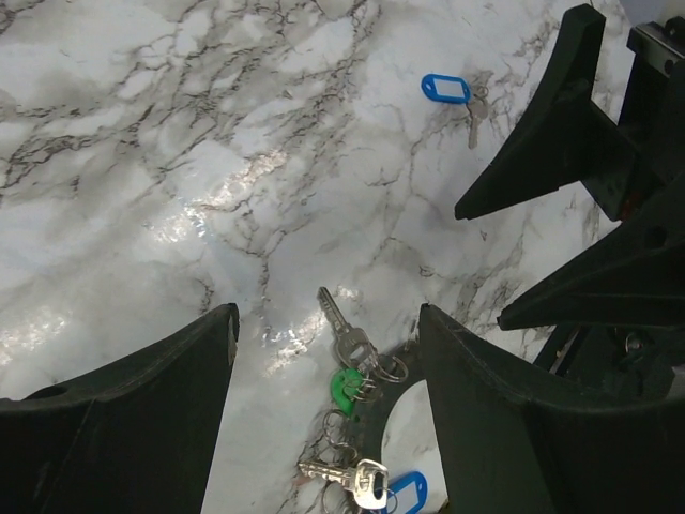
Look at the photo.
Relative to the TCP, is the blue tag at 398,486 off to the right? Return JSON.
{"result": true}
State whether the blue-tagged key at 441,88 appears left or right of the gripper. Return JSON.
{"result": "right"}
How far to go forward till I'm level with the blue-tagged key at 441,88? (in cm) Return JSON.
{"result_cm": 23.7}
